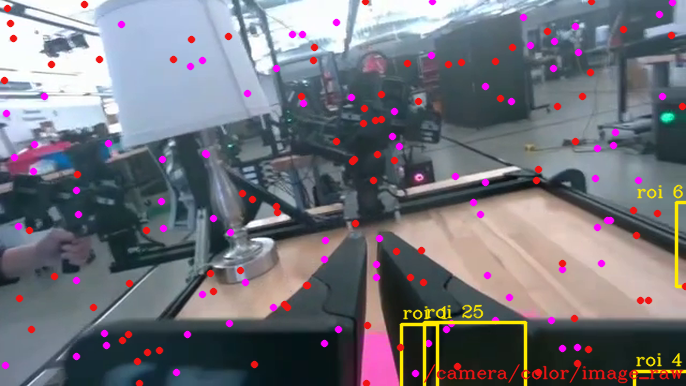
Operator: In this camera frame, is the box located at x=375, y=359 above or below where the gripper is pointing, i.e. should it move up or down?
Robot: down
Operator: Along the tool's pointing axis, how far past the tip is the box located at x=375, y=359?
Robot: 186mm
